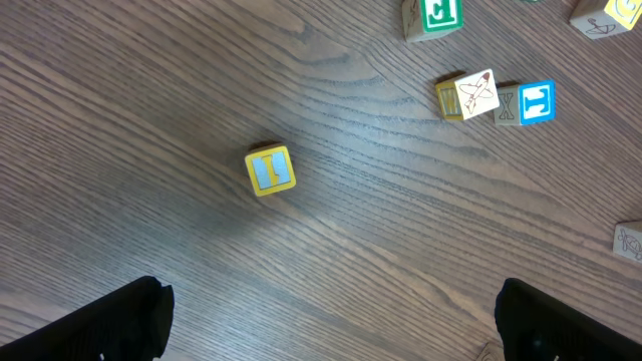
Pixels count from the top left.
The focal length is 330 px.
Prompt: Rotating the picture 90 degrees counterclockwise, which would sit farther right, the yellow-rimmed cube at pixel <268, 163> or the yellow cube at pixel <466, 93>?
Response: the yellow-rimmed cube

Prompt: If the arm must stay on the far side of the yellow cube at pixel <466, 93> from the yellow-rimmed cube at pixel <268, 163>, which side of the yellow cube at pixel <466, 93> should it be on, right or left?
Response: right

Prompt: Knock the yellow-rimmed cube at pixel <268, 163> into the yellow cube at pixel <466, 93>: which way does the yellow cube at pixel <466, 93> go on camera, left or right?
Response: right

Prompt: If you pan a magnifier upward starting at the photo's bottom edge, which of the yellow-rimmed cube at pixel <268, 163> or the yellow cube at pixel <466, 93> does it pass over first?
Response: the yellow-rimmed cube

